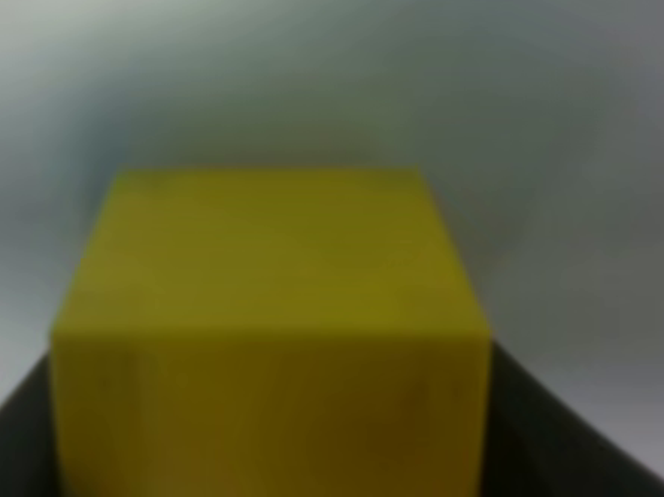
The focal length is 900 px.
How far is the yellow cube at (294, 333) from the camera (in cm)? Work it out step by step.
Physical size ≈ 4.3 cm
Edge pixels: (52, 333), (488, 333)
Apparent size = 488 - 52 = 436 px
Depth = focal length × physical size / apparent size = 900 × 4.3 / 436 = 8.9 cm
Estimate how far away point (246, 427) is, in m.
0.092
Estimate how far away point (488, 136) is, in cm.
11.6
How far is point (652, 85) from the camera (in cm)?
11.0
